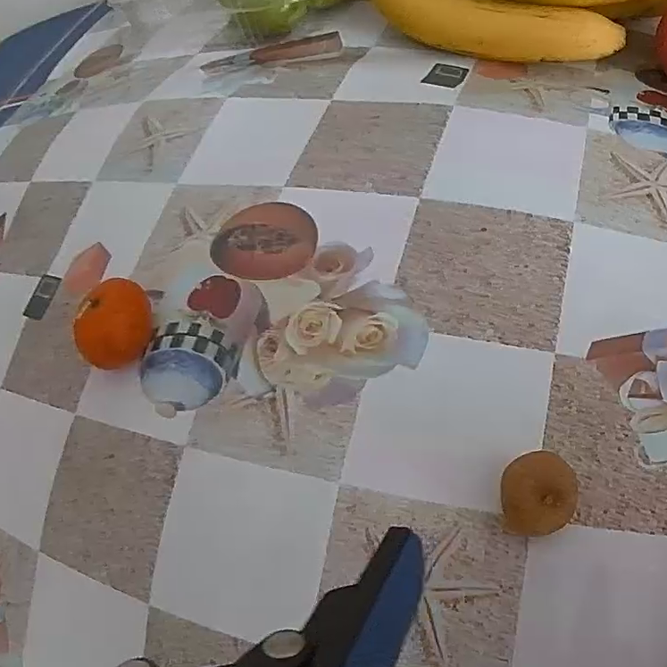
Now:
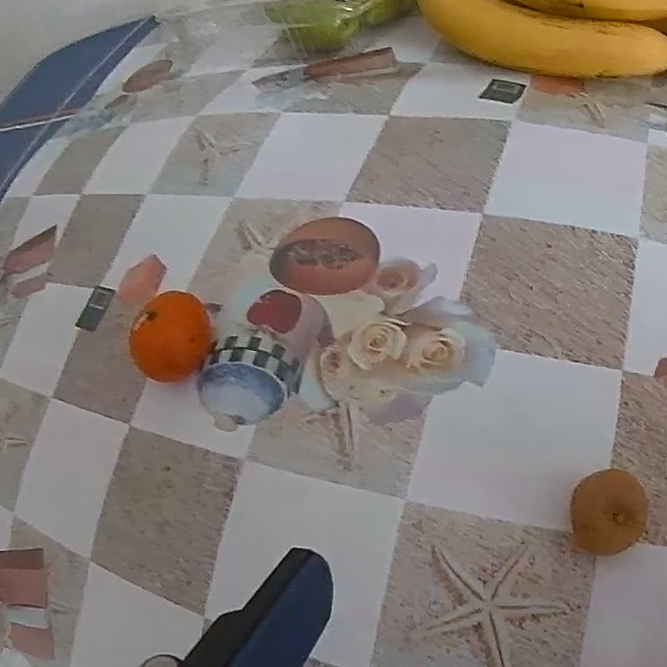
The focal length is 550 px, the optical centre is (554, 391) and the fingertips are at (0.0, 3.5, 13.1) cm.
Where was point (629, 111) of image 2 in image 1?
[570, 95]
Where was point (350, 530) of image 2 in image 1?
[286, 515]
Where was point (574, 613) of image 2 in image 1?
[507, 595]
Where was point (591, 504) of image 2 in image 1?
[520, 486]
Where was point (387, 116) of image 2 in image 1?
[330, 101]
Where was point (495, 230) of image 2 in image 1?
[431, 215]
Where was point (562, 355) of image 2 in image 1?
[495, 338]
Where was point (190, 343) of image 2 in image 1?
[132, 331]
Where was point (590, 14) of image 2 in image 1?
[535, 0]
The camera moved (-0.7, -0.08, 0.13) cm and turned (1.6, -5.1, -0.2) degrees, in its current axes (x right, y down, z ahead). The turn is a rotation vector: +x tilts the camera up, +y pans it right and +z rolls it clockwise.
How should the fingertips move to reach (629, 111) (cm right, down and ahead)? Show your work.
In image 1: (570, 95)
Lens distortion: too large to triangulate
Depth by eye ≈ 26.1 cm
Right of the camera ≈ 3.9 cm
Down from the camera ≈ -14.8 cm
From the fingertips = (right, down, depth) - fingertips = (3.9, -14.8, 26.1) - (0.0, 3.5, 13.1) = (3.9, -18.3, 13.0) cm
Would closing now pinch that exact spot? no
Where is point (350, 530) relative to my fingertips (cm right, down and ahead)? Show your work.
In image 1: (286, 515)
Lens distortion: too large to triangulate
Depth by eye ≈ 17.6 cm
Right of the camera ≈ -7.1 cm
Down from the camera ≈ 4.8 cm
From the fingertips = (right, down, depth) - fingertips = (-7.1, 4.8, 17.6) - (0.0, 3.5, 13.1) = (-7.1, 1.3, 4.5) cm
Would closing now pinch that exact spot? no
